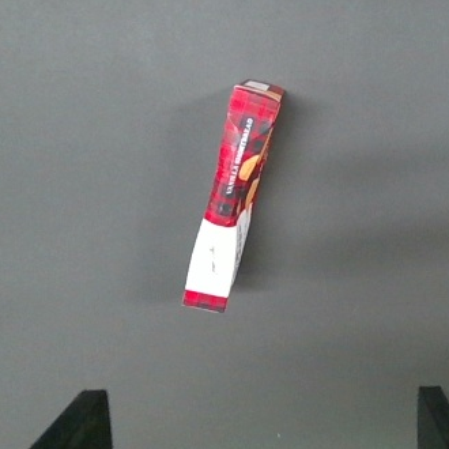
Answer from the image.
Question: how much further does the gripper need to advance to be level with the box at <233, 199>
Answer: 30.7 cm forward.

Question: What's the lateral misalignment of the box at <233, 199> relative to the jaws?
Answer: 4.4 cm to the left, more or less.

